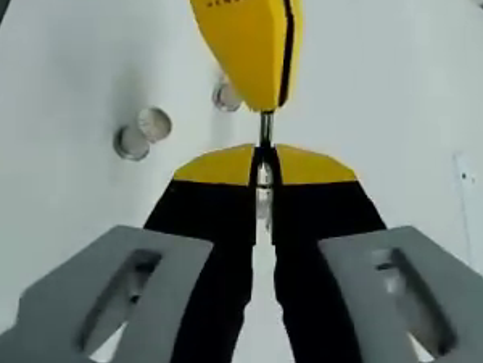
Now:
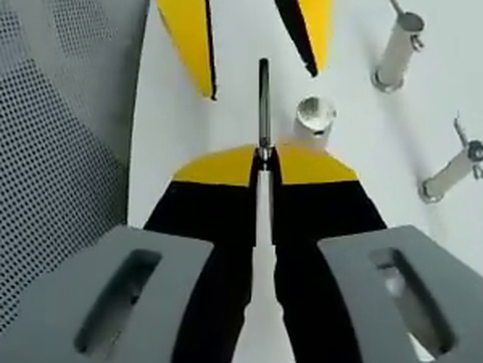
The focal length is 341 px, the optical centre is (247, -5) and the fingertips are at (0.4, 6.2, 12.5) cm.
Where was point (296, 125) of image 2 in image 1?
[136, 128]
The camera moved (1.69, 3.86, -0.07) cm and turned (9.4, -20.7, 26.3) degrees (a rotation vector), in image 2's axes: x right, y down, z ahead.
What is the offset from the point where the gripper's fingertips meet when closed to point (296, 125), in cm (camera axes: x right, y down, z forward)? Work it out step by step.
In image 1: (136, 128)
Lens distortion: too large to triangulate
Depth ≈ 16.4 cm
Right of the camera ≈ 2.5 cm
Down from the camera ≈ 6.6 cm
Offset = (right, down, depth) - fingertips = (2.5, 6.6, 16.4) - (0.4, 6.2, 12.5) = (2.1, 0.4, 3.9) cm
Between the fingers? no
